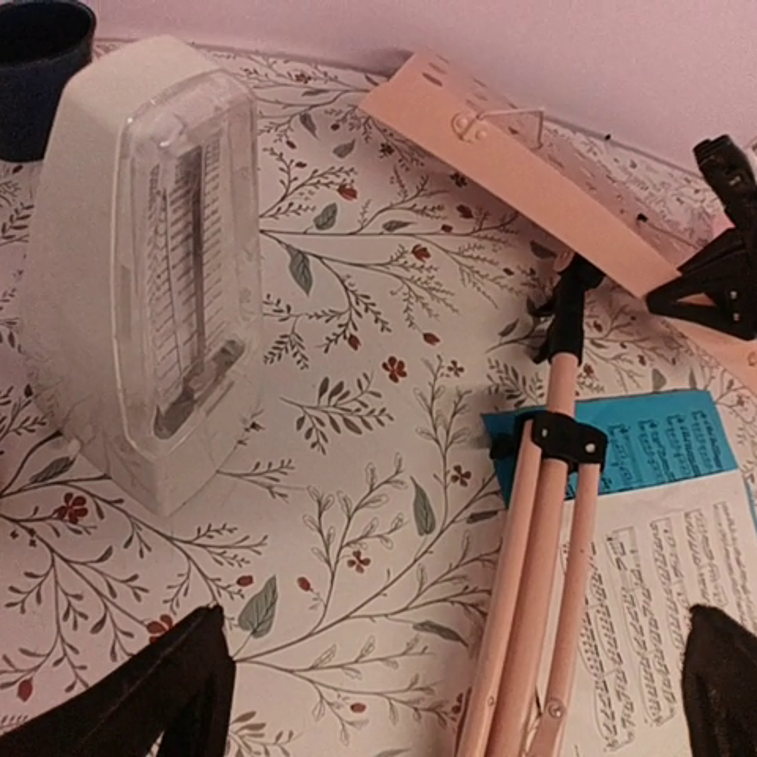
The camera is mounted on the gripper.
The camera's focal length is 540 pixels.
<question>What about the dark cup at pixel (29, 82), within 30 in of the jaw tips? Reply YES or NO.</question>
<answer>YES</answer>
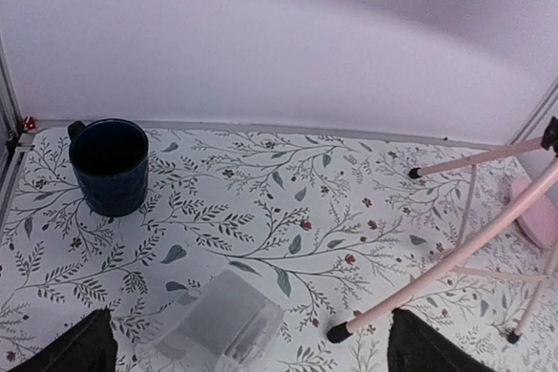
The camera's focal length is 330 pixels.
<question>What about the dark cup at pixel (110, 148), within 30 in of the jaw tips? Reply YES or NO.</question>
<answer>YES</answer>
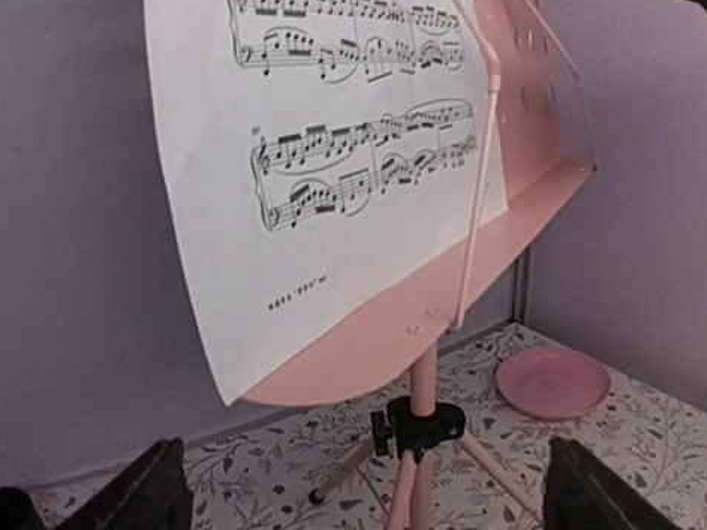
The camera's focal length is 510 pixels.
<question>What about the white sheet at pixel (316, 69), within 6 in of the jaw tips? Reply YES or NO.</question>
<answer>YES</answer>
